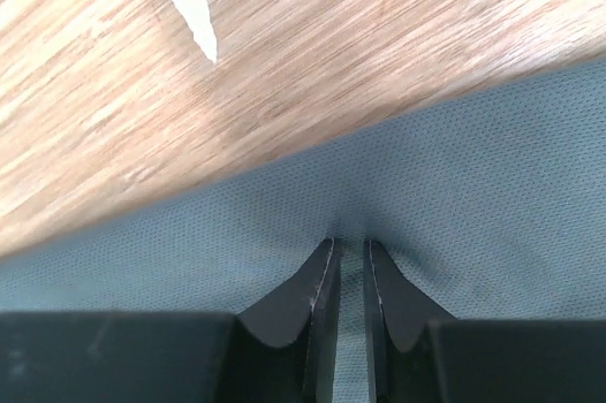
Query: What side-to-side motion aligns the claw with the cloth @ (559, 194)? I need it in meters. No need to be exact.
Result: 0.06m to the right or so.
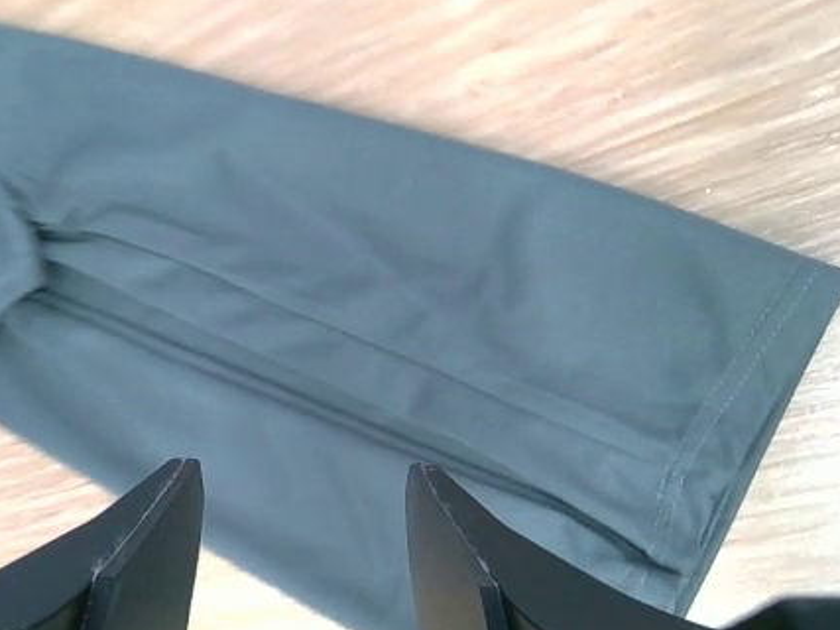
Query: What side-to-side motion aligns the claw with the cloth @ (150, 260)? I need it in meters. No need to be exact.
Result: 0.08m to the left or so.
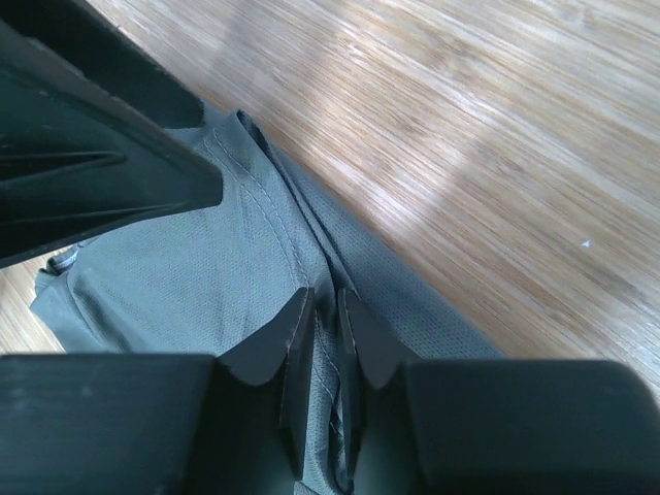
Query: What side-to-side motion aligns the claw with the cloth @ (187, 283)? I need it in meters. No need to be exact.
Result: 0.06m to the left or so.
